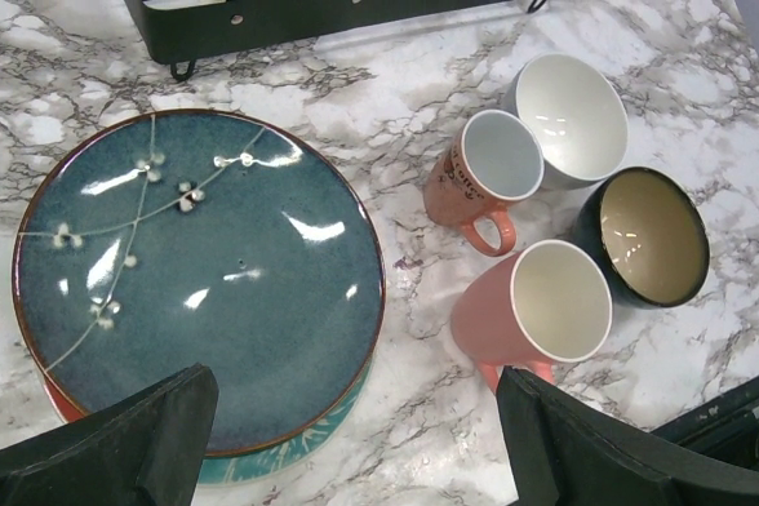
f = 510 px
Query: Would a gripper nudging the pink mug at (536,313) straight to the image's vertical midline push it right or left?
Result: left
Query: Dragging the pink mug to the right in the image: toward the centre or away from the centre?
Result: away from the centre
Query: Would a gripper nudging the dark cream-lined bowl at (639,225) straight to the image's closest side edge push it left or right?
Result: right
